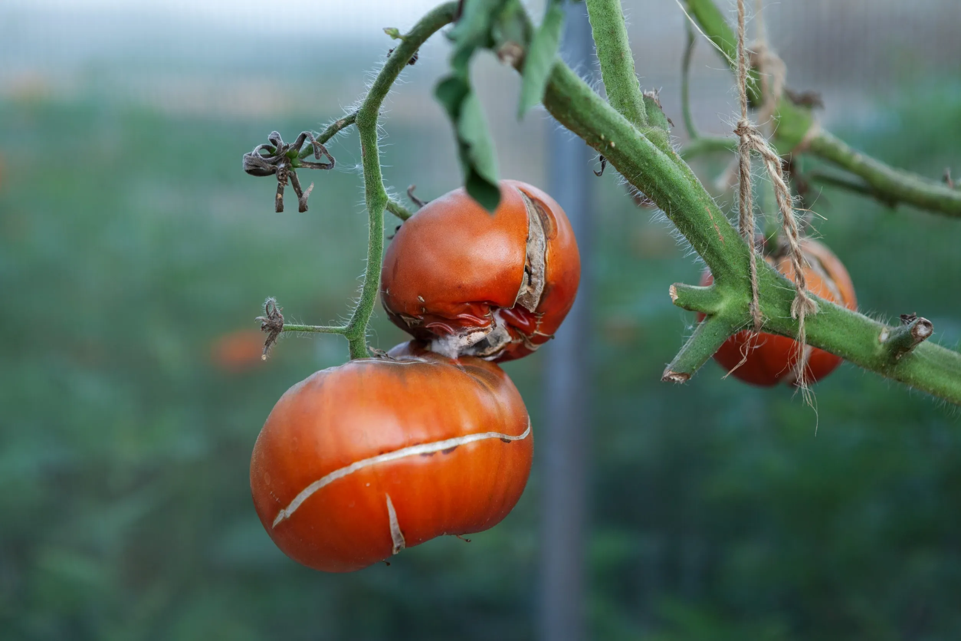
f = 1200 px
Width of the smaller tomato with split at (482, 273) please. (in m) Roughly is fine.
0.07

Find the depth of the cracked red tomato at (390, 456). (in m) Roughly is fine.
0.38

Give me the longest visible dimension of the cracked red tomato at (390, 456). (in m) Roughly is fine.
0.09

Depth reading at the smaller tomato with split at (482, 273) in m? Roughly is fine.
0.40

